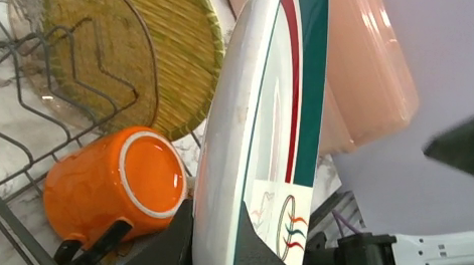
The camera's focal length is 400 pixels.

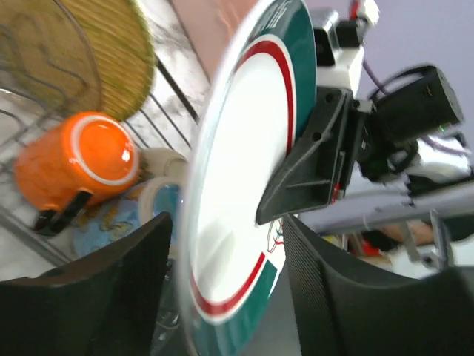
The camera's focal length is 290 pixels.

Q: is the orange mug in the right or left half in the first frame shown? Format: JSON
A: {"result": "left"}
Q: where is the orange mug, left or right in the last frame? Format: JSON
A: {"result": "left"}
